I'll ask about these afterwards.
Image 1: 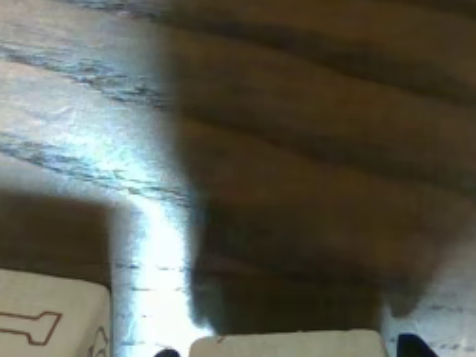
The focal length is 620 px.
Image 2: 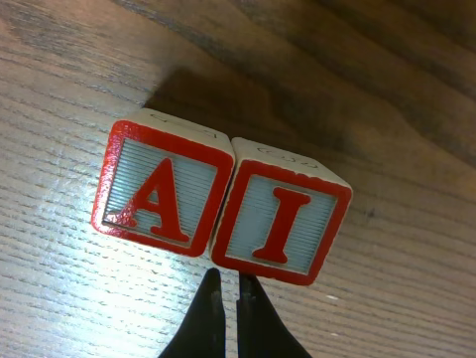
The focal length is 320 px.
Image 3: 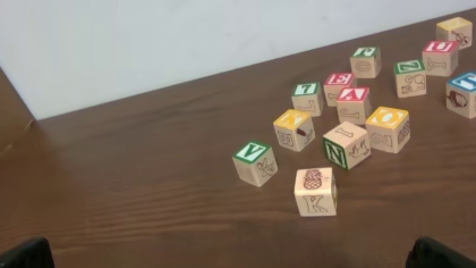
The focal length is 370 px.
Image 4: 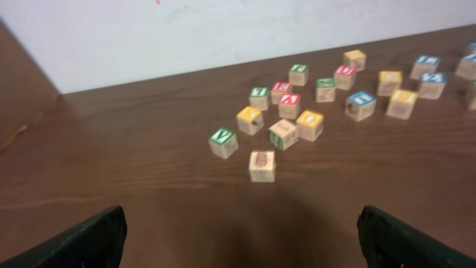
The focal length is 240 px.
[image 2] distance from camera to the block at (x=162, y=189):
76 mm
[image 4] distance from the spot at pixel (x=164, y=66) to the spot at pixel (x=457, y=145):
578 mm
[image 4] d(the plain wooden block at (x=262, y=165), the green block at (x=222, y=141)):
75 mm
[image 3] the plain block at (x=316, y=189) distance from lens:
299 mm
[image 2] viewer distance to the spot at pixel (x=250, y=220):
80 mm
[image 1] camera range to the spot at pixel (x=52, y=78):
90 mm
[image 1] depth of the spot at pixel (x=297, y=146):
91 mm
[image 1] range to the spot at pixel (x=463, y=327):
102 mm
